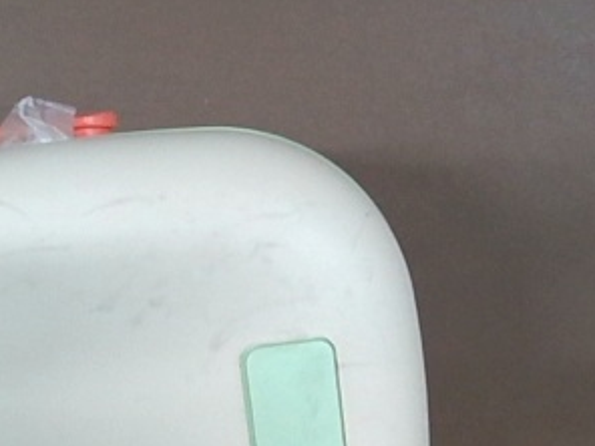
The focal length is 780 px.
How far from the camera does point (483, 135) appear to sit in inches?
15.20

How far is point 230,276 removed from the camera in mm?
204

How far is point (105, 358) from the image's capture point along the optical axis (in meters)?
0.204

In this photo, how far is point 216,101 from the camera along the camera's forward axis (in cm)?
38.5

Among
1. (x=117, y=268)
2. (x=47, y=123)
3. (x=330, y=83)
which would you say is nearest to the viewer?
(x=117, y=268)

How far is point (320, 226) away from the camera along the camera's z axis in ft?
0.685

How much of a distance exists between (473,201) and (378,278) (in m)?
0.190

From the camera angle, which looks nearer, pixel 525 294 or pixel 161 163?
pixel 161 163

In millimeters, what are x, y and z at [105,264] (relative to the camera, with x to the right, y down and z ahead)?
(-50, 11, 204)

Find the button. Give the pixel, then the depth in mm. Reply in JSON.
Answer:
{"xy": [294, 418], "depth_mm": 207}

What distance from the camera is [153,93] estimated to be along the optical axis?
0.385m

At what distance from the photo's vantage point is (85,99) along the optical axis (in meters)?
0.385

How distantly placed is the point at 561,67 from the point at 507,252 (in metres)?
0.095

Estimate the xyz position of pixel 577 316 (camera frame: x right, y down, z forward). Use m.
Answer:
(0.145, 0.049, 0.393)

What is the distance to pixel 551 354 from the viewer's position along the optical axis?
39.5 cm

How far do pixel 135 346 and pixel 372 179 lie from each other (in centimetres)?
20.8

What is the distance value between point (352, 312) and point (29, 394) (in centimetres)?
8.9

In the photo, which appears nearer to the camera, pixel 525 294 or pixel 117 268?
pixel 117 268
